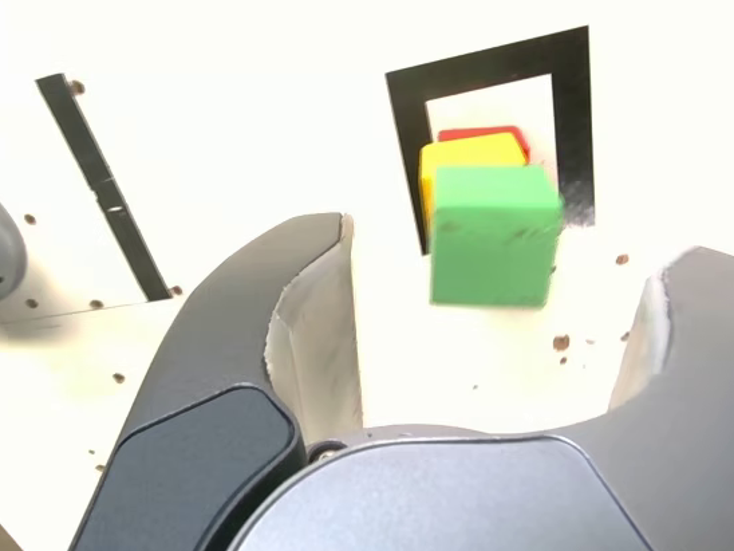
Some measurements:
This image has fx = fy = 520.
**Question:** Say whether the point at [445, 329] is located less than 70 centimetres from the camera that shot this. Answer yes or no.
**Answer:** yes

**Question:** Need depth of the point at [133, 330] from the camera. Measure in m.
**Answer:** around 0.367 metres

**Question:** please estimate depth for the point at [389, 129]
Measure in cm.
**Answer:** around 27.7 centimetres

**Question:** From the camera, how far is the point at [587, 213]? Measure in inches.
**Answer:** around 11.4 inches

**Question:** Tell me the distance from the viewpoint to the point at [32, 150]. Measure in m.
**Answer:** around 0.303 metres

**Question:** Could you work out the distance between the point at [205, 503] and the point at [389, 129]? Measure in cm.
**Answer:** around 24.2 centimetres

